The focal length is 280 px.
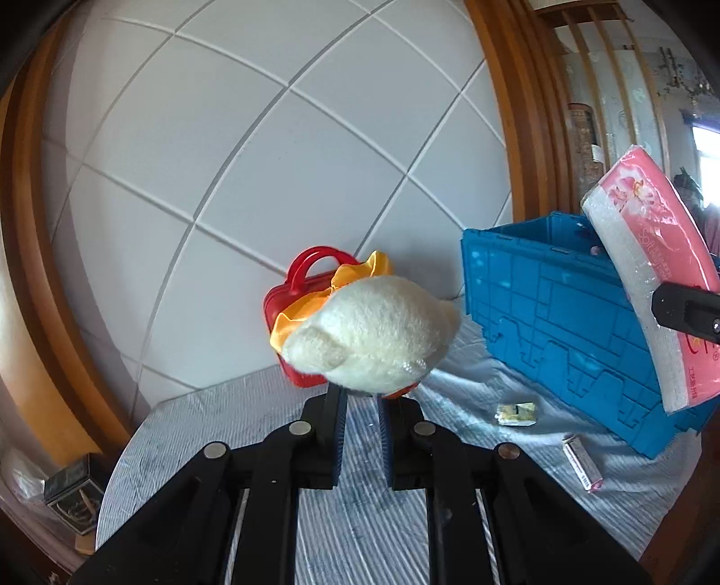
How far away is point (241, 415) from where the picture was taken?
0.566 meters

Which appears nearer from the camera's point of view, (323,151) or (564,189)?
(323,151)

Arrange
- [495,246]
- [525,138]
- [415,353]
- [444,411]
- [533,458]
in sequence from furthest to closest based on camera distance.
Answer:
[525,138]
[444,411]
[495,246]
[533,458]
[415,353]

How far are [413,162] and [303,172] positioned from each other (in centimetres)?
32.9

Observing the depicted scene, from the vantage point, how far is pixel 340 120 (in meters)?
0.615

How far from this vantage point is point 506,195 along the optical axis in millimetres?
919

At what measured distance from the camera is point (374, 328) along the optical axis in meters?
0.081

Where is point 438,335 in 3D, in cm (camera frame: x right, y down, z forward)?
(2.5, 1.0, 8.5)

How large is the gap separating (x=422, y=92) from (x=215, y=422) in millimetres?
1093

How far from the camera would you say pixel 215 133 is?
0.506 m

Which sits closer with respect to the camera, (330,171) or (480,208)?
(330,171)

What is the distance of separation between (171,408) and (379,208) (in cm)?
81.7

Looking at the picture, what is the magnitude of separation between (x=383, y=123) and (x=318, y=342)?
0.782 metres

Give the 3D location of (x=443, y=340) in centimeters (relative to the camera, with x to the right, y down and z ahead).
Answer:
(2.8, 1.2, 8.7)

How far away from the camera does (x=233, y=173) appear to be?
1.839 feet

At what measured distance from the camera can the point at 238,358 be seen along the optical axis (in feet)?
2.318

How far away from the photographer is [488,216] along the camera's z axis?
2.984ft

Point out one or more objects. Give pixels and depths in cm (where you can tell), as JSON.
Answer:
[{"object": "blue crate", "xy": [553, 315], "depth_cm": 36.5}, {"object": "white plush duck", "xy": [373, 332], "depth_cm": 8.0}, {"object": "pink pack", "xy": [652, 271]}, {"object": "striped tablecloth", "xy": [342, 532], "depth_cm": 30.2}, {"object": "dark tin", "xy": [71, 492]}, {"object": "small yellow packet", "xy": [517, 412], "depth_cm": 42.0}]
